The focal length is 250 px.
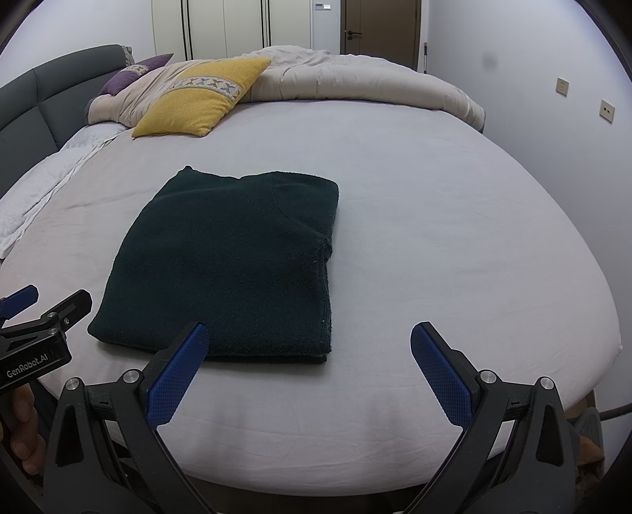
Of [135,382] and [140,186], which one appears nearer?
[135,382]

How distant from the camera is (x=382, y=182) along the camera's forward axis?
41.0 centimetres

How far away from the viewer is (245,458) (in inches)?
5.71

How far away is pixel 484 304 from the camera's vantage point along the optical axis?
0.806 feet

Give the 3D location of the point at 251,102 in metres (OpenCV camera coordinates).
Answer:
(-0.251, -0.604, 0.813)

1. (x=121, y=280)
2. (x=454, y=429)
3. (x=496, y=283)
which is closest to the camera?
(x=454, y=429)

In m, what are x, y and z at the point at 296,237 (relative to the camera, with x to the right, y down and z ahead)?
(-0.019, -0.019, 0.253)

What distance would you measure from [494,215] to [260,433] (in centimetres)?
47.3

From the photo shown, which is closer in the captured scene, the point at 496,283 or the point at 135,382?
the point at 135,382

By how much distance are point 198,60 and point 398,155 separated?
123.2cm

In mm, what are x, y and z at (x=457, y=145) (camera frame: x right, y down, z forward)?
(386, -303, 547)

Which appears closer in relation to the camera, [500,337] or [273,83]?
[500,337]

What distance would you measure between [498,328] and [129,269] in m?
0.424

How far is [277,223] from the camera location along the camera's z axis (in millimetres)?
270

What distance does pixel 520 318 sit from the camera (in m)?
0.230

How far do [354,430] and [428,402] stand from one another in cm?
7.2

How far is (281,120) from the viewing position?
63.9cm

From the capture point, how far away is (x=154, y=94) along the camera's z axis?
0.780 metres

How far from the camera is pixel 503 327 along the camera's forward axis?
223mm

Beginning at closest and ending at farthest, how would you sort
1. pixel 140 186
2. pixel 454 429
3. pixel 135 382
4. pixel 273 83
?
pixel 135 382 < pixel 454 429 < pixel 140 186 < pixel 273 83

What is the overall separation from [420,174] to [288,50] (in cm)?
97.6

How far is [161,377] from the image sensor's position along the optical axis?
6.7 cm

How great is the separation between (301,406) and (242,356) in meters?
0.070
